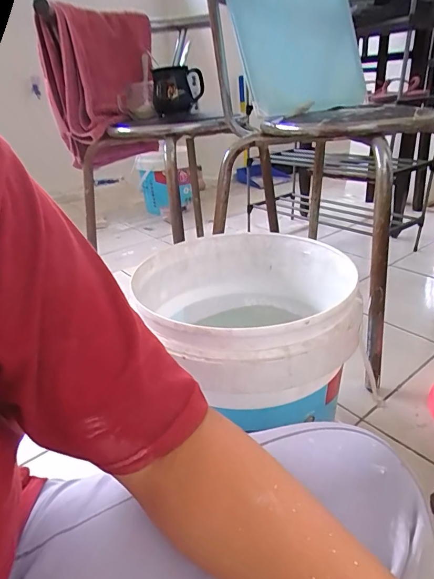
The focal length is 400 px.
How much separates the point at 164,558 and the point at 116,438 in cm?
10.1

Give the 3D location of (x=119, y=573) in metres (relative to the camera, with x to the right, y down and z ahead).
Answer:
(-0.070, 0.205, 0.285)

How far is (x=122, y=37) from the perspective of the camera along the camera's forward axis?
100.9 centimetres

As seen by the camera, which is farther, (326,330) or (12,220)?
(326,330)

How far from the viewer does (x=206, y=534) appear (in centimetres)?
26.1

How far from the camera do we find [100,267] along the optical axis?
0.282m

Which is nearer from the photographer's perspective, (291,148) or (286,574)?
(286,574)

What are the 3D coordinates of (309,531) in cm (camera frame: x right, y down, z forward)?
(5.5, 14.4, 23.4)

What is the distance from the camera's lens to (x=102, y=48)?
99.4 cm

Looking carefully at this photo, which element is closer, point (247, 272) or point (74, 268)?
point (74, 268)

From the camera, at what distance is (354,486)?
11.90 inches

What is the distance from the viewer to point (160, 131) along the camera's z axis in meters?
0.809

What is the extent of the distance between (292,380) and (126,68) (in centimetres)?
90.1

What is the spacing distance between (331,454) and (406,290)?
0.964 meters

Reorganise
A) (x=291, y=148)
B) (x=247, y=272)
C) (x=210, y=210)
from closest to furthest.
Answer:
(x=247, y=272), (x=291, y=148), (x=210, y=210)

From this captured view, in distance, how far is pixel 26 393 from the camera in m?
0.240

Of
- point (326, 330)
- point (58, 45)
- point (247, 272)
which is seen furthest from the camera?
point (58, 45)

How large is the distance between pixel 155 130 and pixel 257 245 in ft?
1.205

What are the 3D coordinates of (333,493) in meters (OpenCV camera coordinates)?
(0.090, 0.156, 0.303)

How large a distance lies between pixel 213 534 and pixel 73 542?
0.130 meters

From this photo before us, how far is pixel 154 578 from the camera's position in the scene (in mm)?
282

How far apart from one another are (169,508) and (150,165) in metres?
1.820

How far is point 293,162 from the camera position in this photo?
1353 mm
